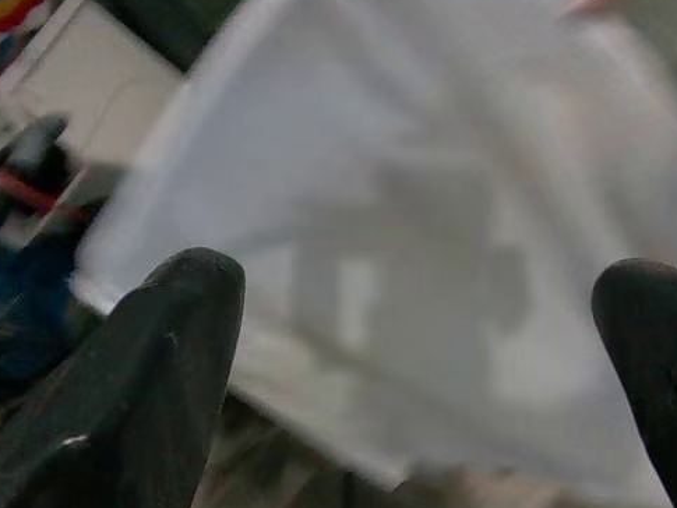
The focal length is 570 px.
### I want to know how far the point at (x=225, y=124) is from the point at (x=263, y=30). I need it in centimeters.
3.6 cm

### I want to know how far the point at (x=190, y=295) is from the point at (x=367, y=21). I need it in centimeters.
13.1 cm

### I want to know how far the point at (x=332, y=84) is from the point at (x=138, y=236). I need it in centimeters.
9.3 cm

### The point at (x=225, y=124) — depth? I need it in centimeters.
20.0 cm

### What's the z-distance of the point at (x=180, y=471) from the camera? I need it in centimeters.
7.5 cm

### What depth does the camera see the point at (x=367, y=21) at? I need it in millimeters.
180 mm

